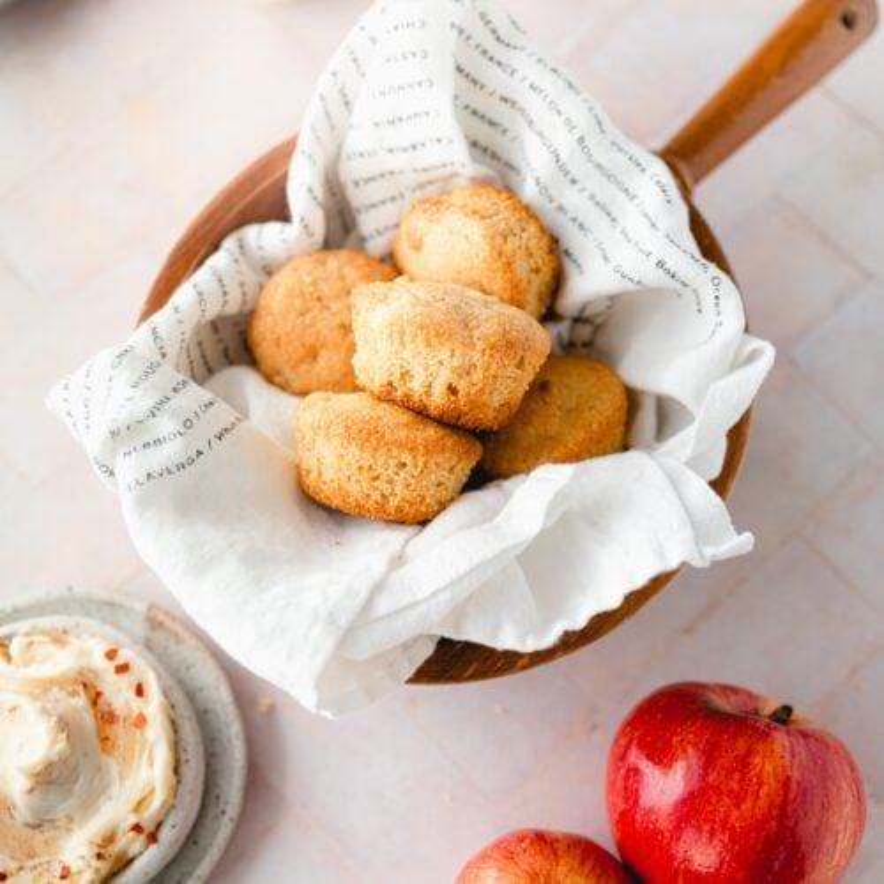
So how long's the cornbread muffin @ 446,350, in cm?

6 centimetres.

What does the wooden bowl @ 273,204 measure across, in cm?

21 centimetres.

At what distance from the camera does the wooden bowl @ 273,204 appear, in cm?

72 centimetres.

